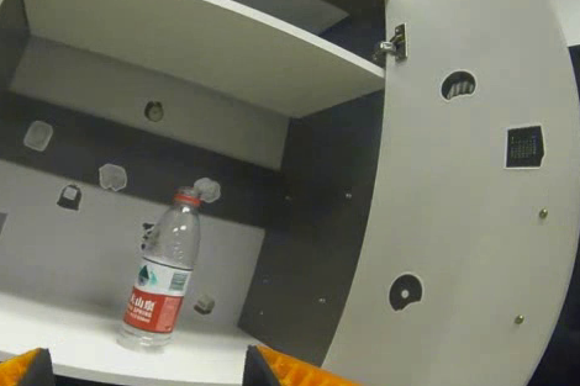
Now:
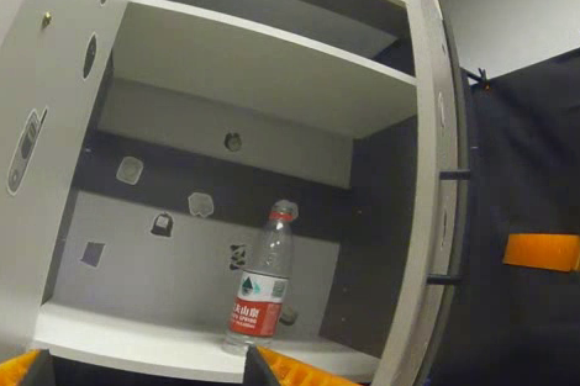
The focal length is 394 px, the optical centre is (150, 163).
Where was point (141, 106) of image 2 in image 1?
[55, 67]
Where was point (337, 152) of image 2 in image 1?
[270, 130]
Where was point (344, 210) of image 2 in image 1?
[272, 193]
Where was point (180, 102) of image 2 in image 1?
[100, 67]
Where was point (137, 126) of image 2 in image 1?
[50, 88]
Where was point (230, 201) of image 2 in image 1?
[146, 176]
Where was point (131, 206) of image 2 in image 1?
[38, 174]
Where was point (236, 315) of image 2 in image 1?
[131, 306]
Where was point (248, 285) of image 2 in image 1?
[145, 274]
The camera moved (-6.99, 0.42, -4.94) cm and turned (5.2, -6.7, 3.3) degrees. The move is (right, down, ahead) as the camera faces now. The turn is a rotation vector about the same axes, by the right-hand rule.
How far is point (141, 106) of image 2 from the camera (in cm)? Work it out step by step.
Same point in image 1: (55, 67)
Lens distortion: too large to triangulate
Depth by eye ≈ 68.1 cm
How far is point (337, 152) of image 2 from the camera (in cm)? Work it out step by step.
Same point in image 1: (270, 130)
Lens distortion: too large to triangulate
Depth by eye ≈ 70.3 cm
